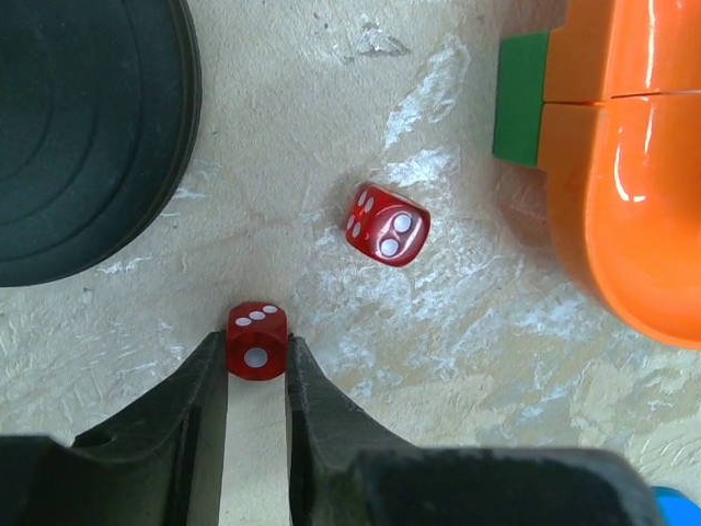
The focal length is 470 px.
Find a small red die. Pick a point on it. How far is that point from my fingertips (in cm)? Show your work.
Where the fingertips would meet: pixel (256, 344), depth: about 14.8 cm
Small red die: pixel (386, 225), depth: about 12.3 cm
Ahead = object depth - fingertip depth = 12.3 - 14.8 = -2.5 cm
Right of the fingertips: about 3.5 cm
Down from the fingertips: about -3.5 cm
Distance = sqrt(ahead^2 + right^2 + down^2) = sqrt((-2.5)^2 + 3.5^2 + (-3.5)^2) = 5.5 cm
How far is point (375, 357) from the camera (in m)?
0.158
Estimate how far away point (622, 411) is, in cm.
17.4
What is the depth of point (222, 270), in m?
0.143
